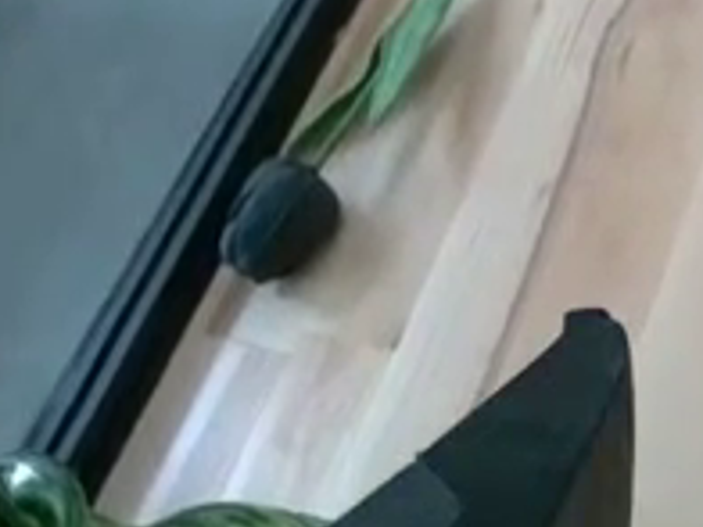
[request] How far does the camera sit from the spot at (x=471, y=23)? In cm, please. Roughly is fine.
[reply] ~46 cm.
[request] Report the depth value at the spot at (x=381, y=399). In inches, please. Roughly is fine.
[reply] ~16 in.
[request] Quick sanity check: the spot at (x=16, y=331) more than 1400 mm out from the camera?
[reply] Yes.
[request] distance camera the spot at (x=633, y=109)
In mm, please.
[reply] ~394 mm.
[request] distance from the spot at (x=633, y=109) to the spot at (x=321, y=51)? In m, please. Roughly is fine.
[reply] ~0.15 m.
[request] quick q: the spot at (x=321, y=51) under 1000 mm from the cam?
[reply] Yes.
